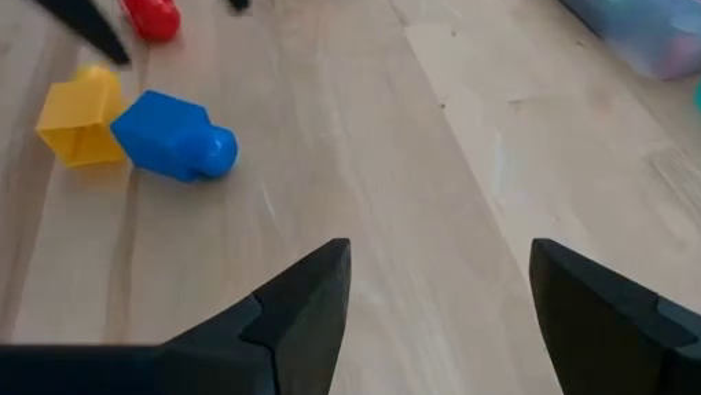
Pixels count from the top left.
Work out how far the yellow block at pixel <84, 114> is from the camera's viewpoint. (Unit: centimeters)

23.6cm.

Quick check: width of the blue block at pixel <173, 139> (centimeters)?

4.2cm.

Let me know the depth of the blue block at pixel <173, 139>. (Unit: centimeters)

23.2cm.

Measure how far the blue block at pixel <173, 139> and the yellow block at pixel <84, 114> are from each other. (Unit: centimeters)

5.2cm.

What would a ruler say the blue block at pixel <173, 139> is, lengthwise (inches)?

2.5in.

